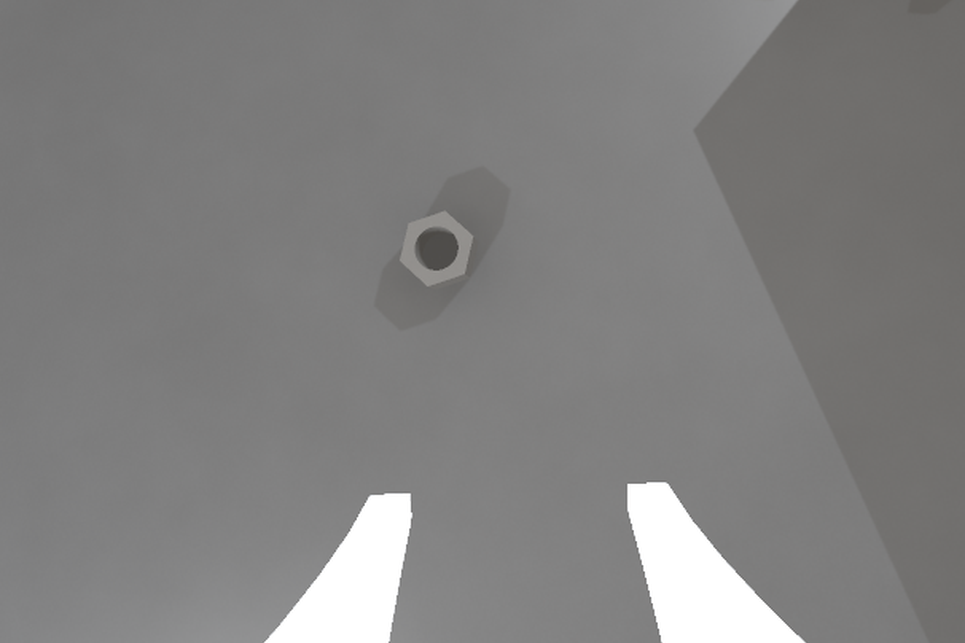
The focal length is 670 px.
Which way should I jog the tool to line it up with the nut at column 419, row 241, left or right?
Left
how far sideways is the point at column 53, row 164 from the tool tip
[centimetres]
Left by 14.8 centimetres
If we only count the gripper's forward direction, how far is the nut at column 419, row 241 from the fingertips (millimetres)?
91 millimetres
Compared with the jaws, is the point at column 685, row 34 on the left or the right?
Right
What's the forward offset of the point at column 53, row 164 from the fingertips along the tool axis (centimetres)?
12.1 centimetres
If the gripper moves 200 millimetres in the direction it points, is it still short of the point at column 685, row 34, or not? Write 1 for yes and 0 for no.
0
